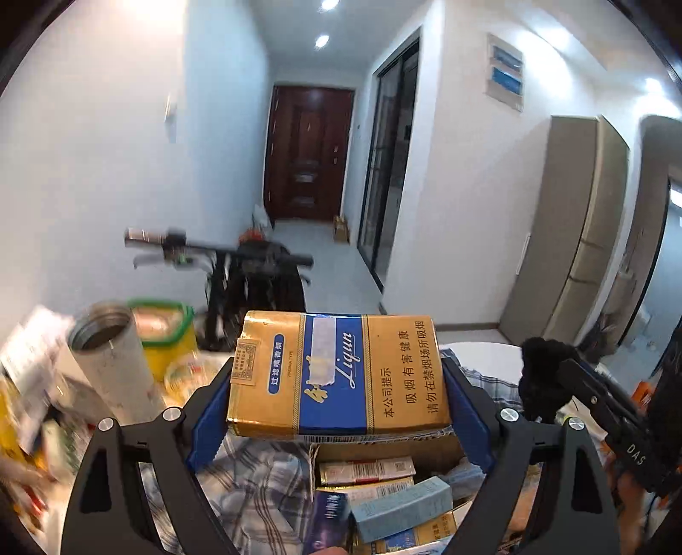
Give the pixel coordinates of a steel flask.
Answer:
[110, 354]

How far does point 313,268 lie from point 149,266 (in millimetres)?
1799

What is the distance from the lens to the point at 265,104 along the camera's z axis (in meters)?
2.67

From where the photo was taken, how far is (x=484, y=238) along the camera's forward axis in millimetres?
1480

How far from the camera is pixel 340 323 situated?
0.11 m

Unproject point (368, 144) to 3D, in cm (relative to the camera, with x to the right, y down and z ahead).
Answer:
(32.7, -166.4, 268.8)

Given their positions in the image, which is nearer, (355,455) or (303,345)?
(303,345)

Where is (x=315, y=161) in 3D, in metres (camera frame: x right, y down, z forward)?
(-0.370, -1.887, 3.556)

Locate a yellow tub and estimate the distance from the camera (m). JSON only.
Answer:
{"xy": [166, 337], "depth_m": 0.286}

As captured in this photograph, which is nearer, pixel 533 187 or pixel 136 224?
pixel 136 224

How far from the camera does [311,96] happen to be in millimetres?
3054

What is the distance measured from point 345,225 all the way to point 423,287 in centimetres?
209.8

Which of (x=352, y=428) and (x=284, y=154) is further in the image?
(x=284, y=154)

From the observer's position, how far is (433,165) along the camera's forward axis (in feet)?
4.08

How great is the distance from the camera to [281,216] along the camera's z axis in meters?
3.87

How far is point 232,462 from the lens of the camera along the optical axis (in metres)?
0.23

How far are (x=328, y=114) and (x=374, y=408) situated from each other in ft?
13.36

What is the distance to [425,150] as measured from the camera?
49.57 inches

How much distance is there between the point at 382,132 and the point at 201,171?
1.85 metres

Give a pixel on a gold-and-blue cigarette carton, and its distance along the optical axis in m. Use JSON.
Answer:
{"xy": [336, 371], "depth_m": 0.097}
